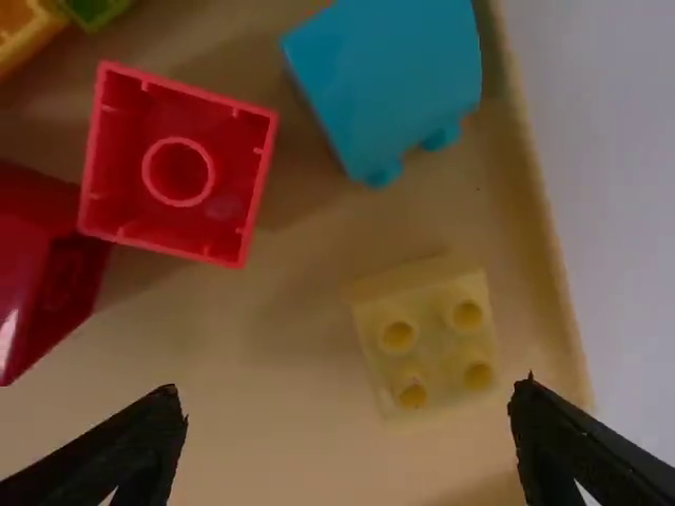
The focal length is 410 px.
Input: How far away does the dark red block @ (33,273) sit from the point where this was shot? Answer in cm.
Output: 7.3 cm, roughly.
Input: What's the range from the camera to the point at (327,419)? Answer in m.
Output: It's roughly 0.123 m from the lens.
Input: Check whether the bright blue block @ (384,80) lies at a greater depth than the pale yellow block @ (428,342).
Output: no
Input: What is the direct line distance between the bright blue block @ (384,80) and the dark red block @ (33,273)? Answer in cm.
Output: roughly 7.2 cm
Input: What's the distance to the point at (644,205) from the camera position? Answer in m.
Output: Somewhere near 0.121 m.
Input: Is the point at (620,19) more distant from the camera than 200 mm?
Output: no
